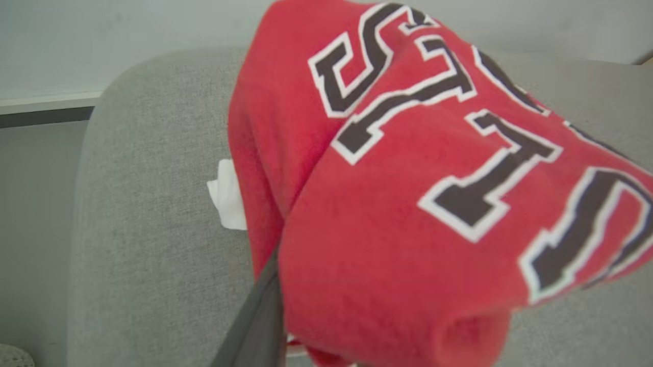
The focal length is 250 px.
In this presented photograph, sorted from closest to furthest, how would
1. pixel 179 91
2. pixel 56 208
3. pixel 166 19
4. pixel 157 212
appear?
pixel 157 212, pixel 179 91, pixel 166 19, pixel 56 208

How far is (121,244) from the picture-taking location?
15.3cm

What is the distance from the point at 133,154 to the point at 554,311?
0.275 metres

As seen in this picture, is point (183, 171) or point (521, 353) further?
point (183, 171)

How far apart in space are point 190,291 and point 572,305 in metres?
0.206

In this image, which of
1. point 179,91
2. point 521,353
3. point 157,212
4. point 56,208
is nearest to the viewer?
point 521,353

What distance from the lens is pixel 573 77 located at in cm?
21.3

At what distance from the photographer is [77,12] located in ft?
1.049

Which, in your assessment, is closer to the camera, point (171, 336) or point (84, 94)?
point (171, 336)

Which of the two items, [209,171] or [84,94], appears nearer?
[209,171]

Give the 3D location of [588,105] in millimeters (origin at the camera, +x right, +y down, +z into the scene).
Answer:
(219, -82, 192)

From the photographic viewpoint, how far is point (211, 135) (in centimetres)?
16.2

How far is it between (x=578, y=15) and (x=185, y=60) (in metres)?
0.662

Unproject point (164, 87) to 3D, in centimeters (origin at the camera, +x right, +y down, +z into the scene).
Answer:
(-12.0, -8.7, 18.2)

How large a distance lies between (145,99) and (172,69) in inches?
1.26

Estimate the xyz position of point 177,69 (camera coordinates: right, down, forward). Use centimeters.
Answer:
(-11.4, -10.4, 18.9)

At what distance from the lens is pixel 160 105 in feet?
0.585

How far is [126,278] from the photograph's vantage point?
14.4cm

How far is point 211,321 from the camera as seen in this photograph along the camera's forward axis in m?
0.125

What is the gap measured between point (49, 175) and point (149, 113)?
47.5 cm

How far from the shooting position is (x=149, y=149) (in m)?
0.167

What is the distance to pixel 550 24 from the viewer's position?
17.12 inches

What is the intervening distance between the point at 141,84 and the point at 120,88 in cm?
2.0
